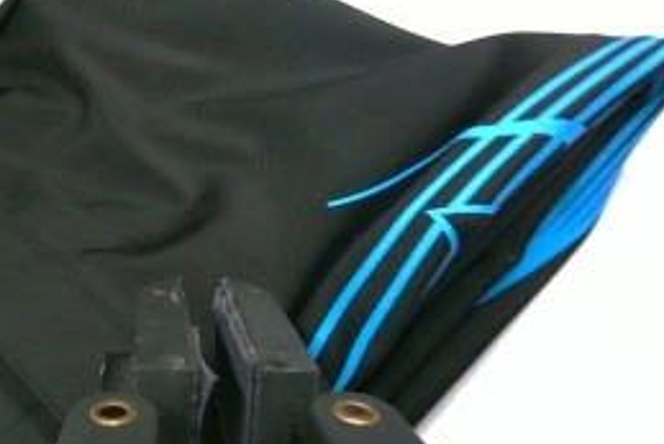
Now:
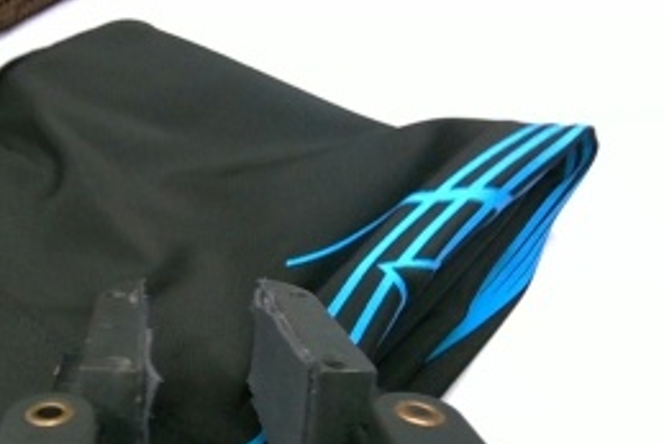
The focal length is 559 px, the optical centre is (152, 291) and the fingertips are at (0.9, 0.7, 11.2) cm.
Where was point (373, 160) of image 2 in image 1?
[426, 86]
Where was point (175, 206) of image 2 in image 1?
[208, 143]
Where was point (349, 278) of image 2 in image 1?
[394, 224]
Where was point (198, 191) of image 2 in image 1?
[232, 126]
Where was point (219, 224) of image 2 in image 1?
[255, 160]
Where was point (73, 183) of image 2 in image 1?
[99, 121]
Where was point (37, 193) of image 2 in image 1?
[63, 135]
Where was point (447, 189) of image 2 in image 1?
[511, 121]
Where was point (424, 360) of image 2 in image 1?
[474, 304]
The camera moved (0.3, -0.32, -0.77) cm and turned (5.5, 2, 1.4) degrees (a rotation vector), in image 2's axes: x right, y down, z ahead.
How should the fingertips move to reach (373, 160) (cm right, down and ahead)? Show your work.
In image 1: (426, 86)
Lens distortion: small, but there's too little parallax to triangulate reliably
Depth ≈ 16.0 cm
Right of the camera = (x − centre x) × depth / focal length = (373 − 152) × 16.0 / 559 = 6.3 cm
Down from the camera = (y − centre y) × depth / focal length = (160 − 291) × 16.0 / 559 = -3.7 cm
From the fingertips = (right, down, depth) − fingertips = (6.3, -3.7, 16.0) − (0.9, 0.7, 11.2) = (5.4, -4.4, 4.8) cm
Between the fingers? no
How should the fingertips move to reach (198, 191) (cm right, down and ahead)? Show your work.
In image 1: (232, 126)
Lens distortion: small
With the camera's turn undone = (232, 126) rotated by (-5.5, -2, -1.4) degrees = (207, 182)
Parallax in x = 207 − 198 = 9 px, too small to triangulate
Depth ≈ 17.7 cm
Right of the camera = (x − centre x) × depth / focal length = (198 − 152) × 17.7 / 559 = 1.5 cm
Down from the camera = (y − centre y) × depth / focal length = (191 − 291) × 17.7 / 559 = -3.2 cm
From the fingertips = (right, down, depth) − fingertips = (1.5, -3.2, 17.7) − (0.9, 0.7, 11.2) = (0.6, -3.9, 6.5) cm
Between the fingers? no
